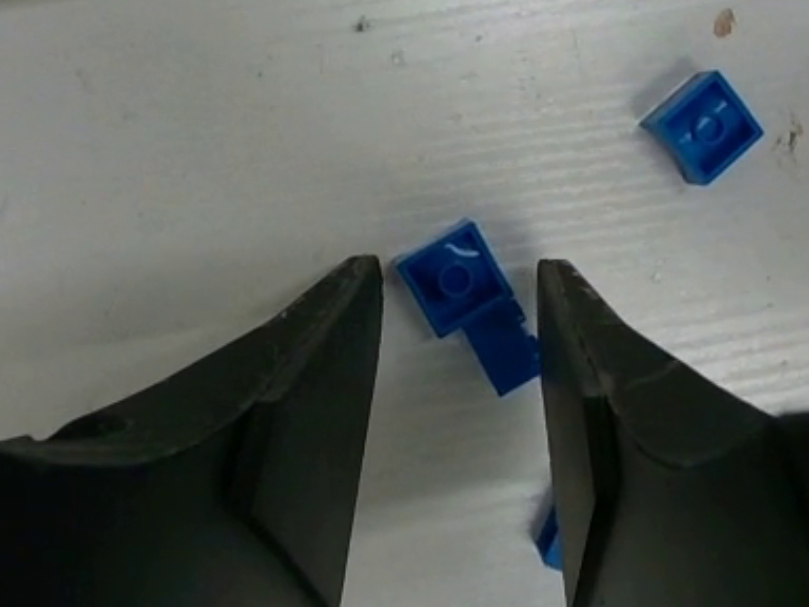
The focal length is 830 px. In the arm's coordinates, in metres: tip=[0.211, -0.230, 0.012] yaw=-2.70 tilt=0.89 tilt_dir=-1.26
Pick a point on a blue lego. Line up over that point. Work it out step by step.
Blue lego: at (449, 281)
Spot straight below the gripper: (469, 276)
Error right in the picture ≈ -0.003 m
Error up in the picture ≈ -0.002 m
Picture right, in the arm's axes = (cos(yaw), sin(yaw)) = (cos(-2.70), sin(-2.70)) = (-0.904, -0.427)
Picture up, in the arm's axes = (-sin(yaw), cos(yaw)) = (0.427, -0.904)
Move = error right × picture right + error up × picture up = -0.003 × (-0.904, -0.427) + (-0.002) × (0.427, -0.904) = (0.002, 0.003) m
Goal = tip + move = (0.211, -0.230) + (0.002, 0.003) = (0.213, -0.227) m
Distance to move = √(0.002² + 0.003²) = 0.004 m
Already lined up (within 0.02 m)? 0.004 < 0.02, so yes
